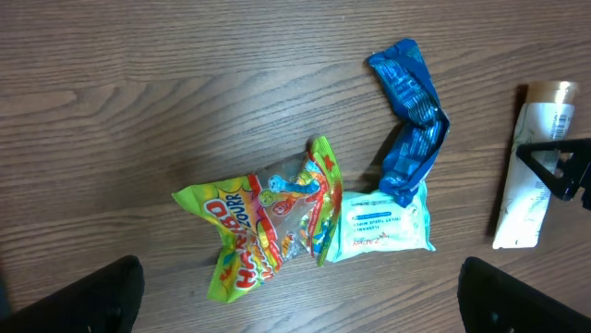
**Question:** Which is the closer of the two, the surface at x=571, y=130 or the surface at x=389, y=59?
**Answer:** Depth-wise, of the surface at x=571, y=130 and the surface at x=389, y=59, the nearer is the surface at x=389, y=59.

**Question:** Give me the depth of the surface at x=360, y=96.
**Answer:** The picture puts the surface at x=360, y=96 at a depth of 13 in.

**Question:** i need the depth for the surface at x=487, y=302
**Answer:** In camera coordinates, the surface at x=487, y=302 has a depth of 3 in.

